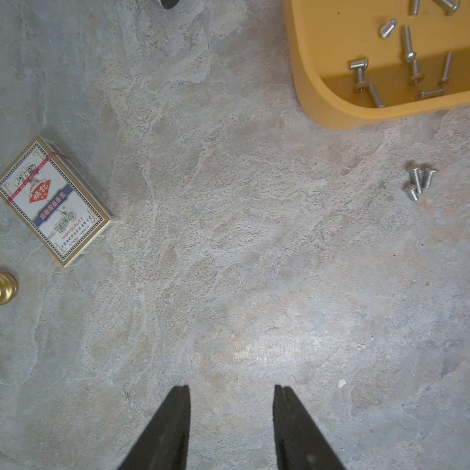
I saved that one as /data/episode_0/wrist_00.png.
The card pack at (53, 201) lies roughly 8 inches from the fingertips.
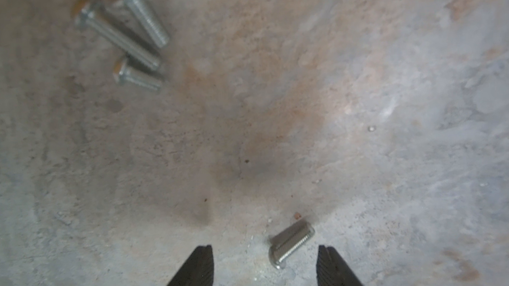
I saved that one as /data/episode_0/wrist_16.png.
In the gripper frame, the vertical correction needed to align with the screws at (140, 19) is 3 inches up.
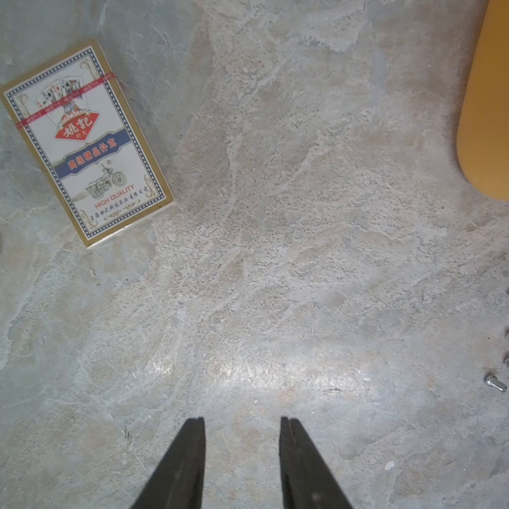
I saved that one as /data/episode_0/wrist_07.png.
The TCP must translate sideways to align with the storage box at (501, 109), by 5 inches to the right.
